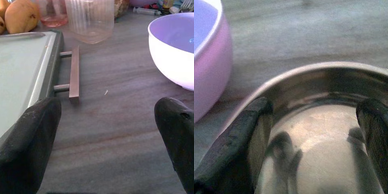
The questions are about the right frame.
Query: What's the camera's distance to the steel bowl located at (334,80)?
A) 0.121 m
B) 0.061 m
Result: A) 0.121 m
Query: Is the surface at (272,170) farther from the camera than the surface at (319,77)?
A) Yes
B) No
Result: B) No
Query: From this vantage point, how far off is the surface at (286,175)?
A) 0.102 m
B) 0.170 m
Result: A) 0.102 m
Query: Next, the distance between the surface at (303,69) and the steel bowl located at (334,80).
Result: 0.025 m
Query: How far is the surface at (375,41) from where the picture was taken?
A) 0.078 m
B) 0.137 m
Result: B) 0.137 m
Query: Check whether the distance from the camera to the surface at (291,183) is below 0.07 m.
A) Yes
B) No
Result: B) No
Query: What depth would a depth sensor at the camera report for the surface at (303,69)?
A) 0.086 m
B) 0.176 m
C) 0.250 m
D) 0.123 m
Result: D) 0.123 m
